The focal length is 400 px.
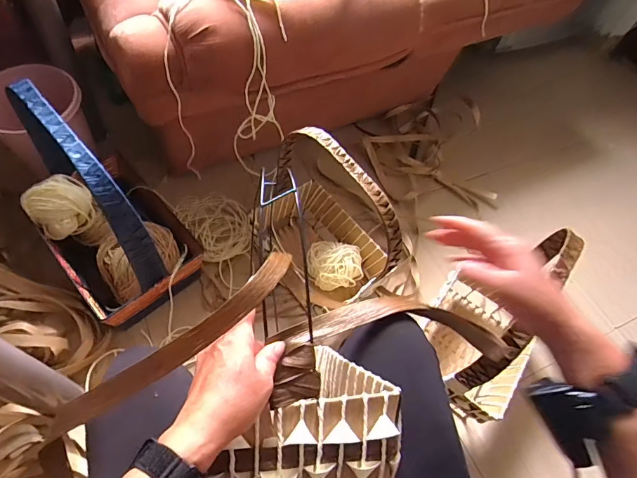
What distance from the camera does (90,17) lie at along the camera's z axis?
916 millimetres

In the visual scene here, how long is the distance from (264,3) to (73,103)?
22.23 inches

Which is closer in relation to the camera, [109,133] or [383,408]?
[383,408]

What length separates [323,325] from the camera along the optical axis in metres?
0.418

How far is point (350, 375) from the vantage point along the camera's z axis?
1.862 ft

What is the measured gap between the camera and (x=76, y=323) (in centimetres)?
90.0

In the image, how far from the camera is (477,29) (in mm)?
1187

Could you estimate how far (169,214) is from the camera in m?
1.007

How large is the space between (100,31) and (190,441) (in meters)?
0.947

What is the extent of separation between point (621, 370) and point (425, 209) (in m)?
1.019

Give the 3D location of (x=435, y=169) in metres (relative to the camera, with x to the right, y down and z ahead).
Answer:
(0.401, -0.239, 1.400)

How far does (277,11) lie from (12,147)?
82.4 cm

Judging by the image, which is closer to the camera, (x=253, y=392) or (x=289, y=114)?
(x=253, y=392)

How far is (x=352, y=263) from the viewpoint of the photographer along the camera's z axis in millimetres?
1028

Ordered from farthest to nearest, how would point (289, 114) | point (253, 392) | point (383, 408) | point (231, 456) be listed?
point (289, 114) > point (383, 408) > point (231, 456) > point (253, 392)

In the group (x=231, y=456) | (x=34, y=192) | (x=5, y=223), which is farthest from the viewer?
(x=5, y=223)

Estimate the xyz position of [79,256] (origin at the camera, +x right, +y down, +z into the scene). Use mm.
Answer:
(-608, 44, 965)

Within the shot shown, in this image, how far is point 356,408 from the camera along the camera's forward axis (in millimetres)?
409

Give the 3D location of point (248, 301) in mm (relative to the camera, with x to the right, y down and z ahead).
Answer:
(-66, 58, 367)

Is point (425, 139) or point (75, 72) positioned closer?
point (75, 72)

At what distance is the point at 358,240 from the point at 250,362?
30.89 inches

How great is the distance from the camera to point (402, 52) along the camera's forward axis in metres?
1.082

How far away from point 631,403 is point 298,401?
0.949 feet
